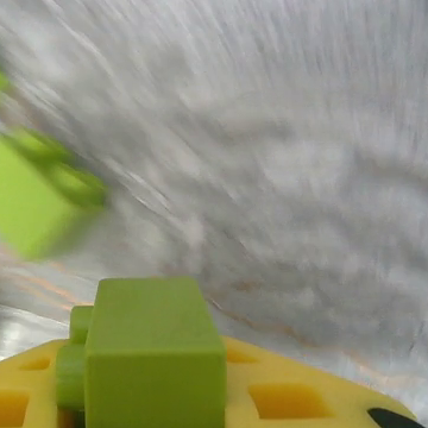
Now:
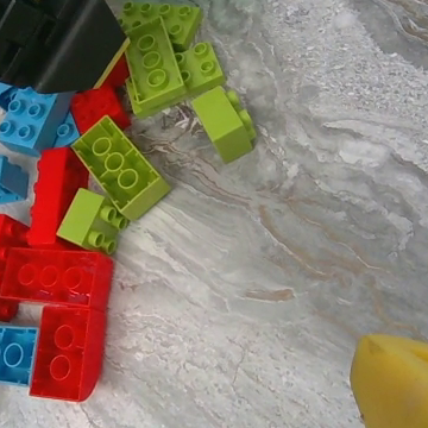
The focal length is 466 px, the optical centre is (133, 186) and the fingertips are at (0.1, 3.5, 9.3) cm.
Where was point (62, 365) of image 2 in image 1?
out of view
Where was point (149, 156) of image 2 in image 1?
out of view
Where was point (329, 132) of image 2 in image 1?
[235, 140]
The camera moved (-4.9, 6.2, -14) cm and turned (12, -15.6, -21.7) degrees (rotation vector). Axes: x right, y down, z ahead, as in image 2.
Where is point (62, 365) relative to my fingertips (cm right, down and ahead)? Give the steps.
In image 1: out of view, so can't triangulate
Depth: about 25.4 cm
Right of the camera = (x - centre x) * depth / focal length = (62 - 133) * 25.4 / 466 = -3.9 cm
Down from the camera = (y - centre y) * depth / focal length = (365 - 186) * 25.4 / 466 = 9.8 cm
Offset = (right, down, depth) - fingertips = (-3.9, 9.8, 25.4) - (0.1, 3.5, 9.3) = (-4.0, 6.3, 16.1) cm
Between the fingers? no
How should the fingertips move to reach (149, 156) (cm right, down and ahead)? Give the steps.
In image 1: out of view, so can't triangulate
Depth: about 30.5 cm
Right of the camera = (x - centre x) * depth / focal length = (149 - 133) * 30.5 / 466 = 1.0 cm
Down from the camera = (y - centre y) * depth / focal length = (156 - 186) * 30.5 / 466 = -2.0 cm
Offset = (right, down, depth) - fingertips = (1.0, -2.0, 30.5) - (0.1, 3.5, 9.3) = (0.9, -5.5, 21.2) cm
Between the fingers? no
